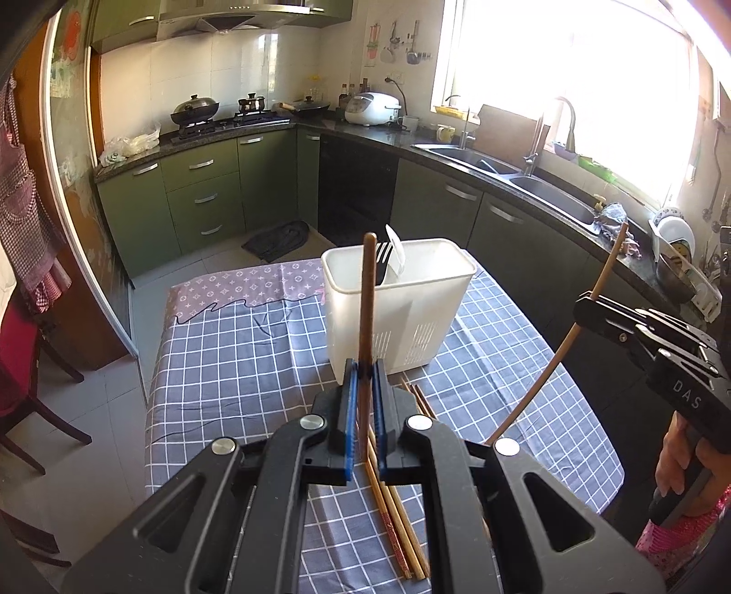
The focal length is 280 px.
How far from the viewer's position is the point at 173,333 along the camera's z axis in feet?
1.18

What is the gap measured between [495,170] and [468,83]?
72.1 cm

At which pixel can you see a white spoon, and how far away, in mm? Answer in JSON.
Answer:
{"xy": [394, 255], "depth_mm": 285}

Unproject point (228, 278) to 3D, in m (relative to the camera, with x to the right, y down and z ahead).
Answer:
(-0.241, -0.038, 0.461)

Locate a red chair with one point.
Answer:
[18,374]

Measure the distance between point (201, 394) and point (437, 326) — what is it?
0.30 metres

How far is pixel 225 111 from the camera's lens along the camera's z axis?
1524mm

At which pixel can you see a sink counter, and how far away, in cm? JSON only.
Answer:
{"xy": [525, 178], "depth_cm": 96.7}

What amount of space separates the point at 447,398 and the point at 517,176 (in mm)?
1011

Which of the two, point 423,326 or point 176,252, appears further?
point 176,252

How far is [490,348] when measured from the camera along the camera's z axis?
0.39 metres

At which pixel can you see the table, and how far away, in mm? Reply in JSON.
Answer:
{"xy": [219, 365], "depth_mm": 332}

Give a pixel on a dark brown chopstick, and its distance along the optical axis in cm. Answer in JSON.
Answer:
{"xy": [366, 292], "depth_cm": 11.0}

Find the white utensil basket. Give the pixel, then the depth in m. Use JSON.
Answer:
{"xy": [402, 315], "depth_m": 0.264}

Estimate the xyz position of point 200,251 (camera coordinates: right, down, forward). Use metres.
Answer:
(-1.076, -0.321, 1.621)

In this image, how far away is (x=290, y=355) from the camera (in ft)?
1.17

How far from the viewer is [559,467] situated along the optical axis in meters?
0.25

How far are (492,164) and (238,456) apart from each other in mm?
1350

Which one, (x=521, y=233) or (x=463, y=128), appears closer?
(x=521, y=233)

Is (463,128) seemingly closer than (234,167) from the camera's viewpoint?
Yes

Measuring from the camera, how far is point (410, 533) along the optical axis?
0.20 m

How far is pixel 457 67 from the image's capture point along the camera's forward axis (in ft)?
3.84

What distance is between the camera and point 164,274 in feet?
4.93
